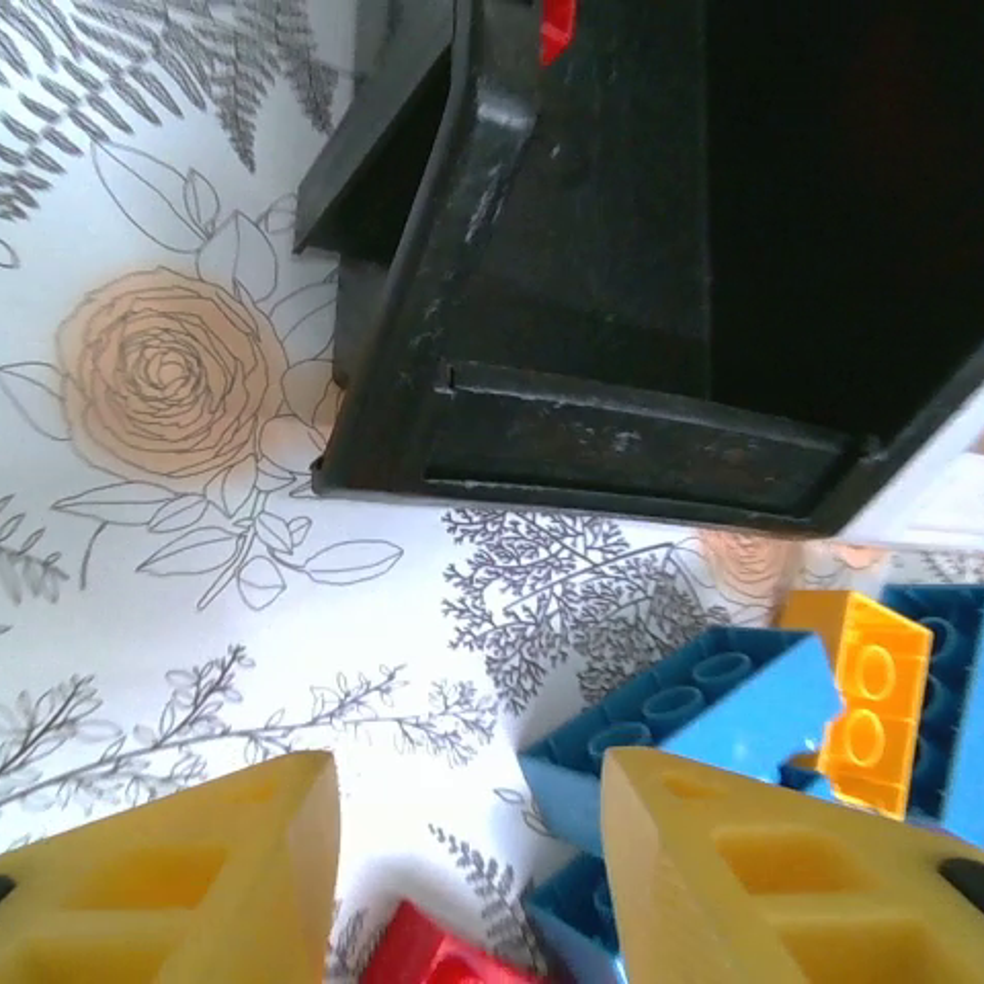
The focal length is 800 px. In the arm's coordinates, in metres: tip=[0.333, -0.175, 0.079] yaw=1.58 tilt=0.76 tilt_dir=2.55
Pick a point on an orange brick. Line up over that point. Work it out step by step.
Orange brick: at (876, 698)
Going straight down, the gripper lands at: (308, 723)
Offset right in the picture ~ 0.133 m
Offset up in the picture ~ -0.001 m
Picture right, in the arm's axes = (cos(yaw), sin(yaw)) = (cos(1.58), sin(1.58)) = (-0.009, 1.000)
Picture up, in the arm's axes = (-sin(yaw), cos(yaw)) = (-1.000, -0.009)
Move = offset right * picture right + offset up * picture up = 0.133 * (-0.009, 1.000) + (-0.001) * (-1.000, -0.009) = (0.000, 0.133) m
Goal = tip + move = (0.333, -0.175) + (0.000, 0.133) = (0.333, -0.042) m
Distance to move = sqrt(0.000**2 + 0.133**2) = 0.133 m
Lined up to begin with (within 0.02 m)? 0.133 >= 0.02, so no
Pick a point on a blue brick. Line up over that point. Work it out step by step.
Blue brick: at (681, 718)
Going straight down, the gripper lands at: (308, 723)
Offset right in the picture ~ 0.067 m
Offset up in the picture ~ -0.001 m
Picture right, in the arm's axes = (cos(yaw), sin(yaw)) = (cos(1.58), sin(1.58)) = (-0.009, 1.000)
Picture up, in the arm's axes = (-sin(yaw), cos(yaw)) = (-1.000, -0.009)
Move = offset right * picture right + offset up * picture up = 0.067 * (-0.009, 1.000) + (-0.001) * (-1.000, -0.009) = (0.000, 0.067) m
Goal = tip + move = (0.333, -0.175) + (0.000, 0.067) = (0.333, -0.108) m
Distance to move = sqrt(0.000**2 + 0.067**2) = 0.067 m
Lined up to begin with (within 0.02 m)? 0.067 >= 0.02, so no
